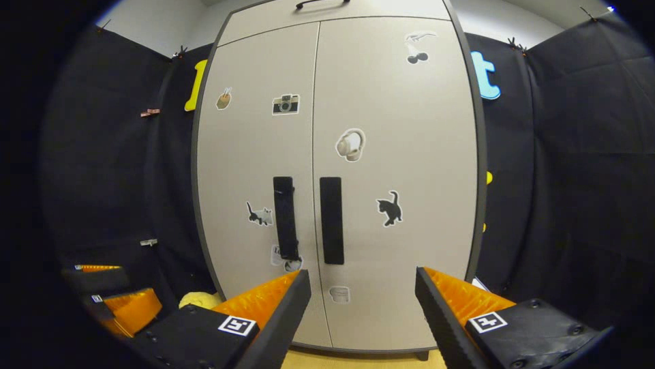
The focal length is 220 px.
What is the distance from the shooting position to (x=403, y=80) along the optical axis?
0.277 m

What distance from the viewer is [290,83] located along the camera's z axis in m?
0.325

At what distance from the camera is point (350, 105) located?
0.995 ft

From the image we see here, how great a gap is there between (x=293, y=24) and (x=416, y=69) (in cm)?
26.2

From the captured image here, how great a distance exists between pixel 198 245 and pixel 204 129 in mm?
713

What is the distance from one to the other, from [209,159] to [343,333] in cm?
49.6

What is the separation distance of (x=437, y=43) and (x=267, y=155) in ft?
1.158

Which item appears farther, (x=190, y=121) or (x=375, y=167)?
(x=190, y=121)

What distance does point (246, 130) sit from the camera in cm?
35.7

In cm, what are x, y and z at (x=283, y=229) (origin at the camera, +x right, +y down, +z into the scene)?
(-7.1, 8.0, 33.5)

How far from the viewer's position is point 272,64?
1.086ft

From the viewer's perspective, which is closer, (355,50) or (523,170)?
(355,50)

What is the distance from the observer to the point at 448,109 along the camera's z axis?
0.264 metres

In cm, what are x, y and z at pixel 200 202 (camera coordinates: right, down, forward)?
(-27.5, 4.6, 41.3)

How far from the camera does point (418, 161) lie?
28.7 cm

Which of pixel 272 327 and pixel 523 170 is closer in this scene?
pixel 272 327

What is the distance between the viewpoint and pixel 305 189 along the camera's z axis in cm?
33.7

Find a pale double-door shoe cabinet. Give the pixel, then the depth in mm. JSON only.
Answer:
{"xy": [393, 127], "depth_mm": 291}
